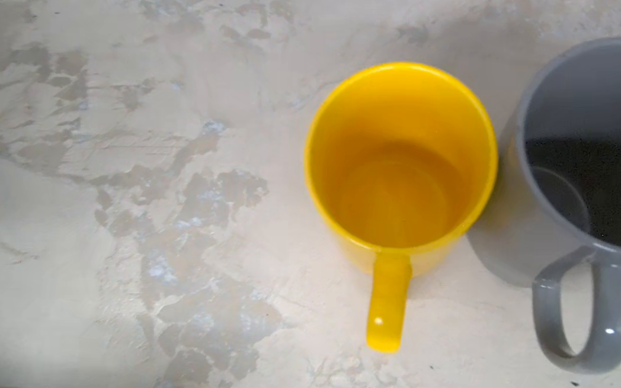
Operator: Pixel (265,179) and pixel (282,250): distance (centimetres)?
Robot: 4.9 cm
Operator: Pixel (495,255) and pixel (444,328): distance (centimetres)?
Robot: 5.3 cm
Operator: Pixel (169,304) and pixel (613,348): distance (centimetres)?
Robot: 24.4 cm
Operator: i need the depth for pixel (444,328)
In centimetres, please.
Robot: 23.3 cm
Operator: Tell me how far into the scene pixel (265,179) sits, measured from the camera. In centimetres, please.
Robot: 28.3 cm
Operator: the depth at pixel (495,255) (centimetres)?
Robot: 21.3 cm
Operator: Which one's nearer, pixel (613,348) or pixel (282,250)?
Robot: pixel (613,348)
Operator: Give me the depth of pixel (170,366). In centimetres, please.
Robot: 25.8 cm
